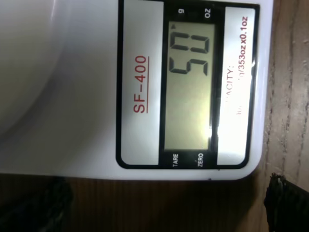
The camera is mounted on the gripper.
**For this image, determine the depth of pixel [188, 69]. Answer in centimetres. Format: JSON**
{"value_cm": 8.6}

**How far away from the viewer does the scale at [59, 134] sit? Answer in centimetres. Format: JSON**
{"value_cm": 9.1}

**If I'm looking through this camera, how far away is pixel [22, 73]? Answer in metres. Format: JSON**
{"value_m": 0.082}

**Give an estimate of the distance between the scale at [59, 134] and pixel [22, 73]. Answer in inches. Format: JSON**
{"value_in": 1.1}

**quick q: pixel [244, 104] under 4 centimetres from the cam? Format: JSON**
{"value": false}

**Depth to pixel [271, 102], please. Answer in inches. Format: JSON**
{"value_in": 3.8}

